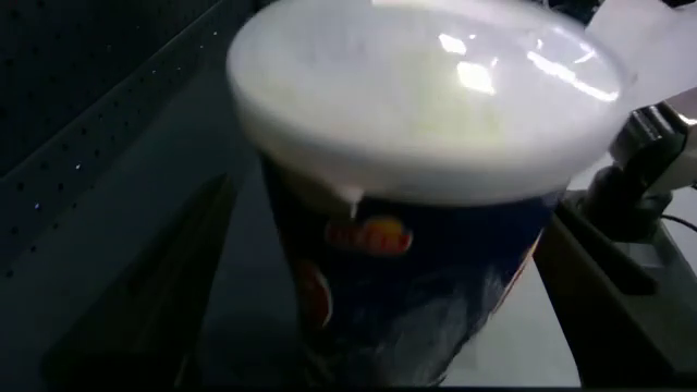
Which one's nearer, the point at (175, 44) or the point at (272, 291)?
the point at (272, 291)
Which one's nearer, the point at (104, 118) or the point at (220, 111)?
the point at (104, 118)
Which one's nearer, the point at (248, 282) or the point at (186, 328)?
the point at (186, 328)
Please tell me the depth of the point at (156, 281) as seen from the camera.
81 mm
Quick check: how far is the point at (220, 111) from the point at (248, 282)?
242 mm
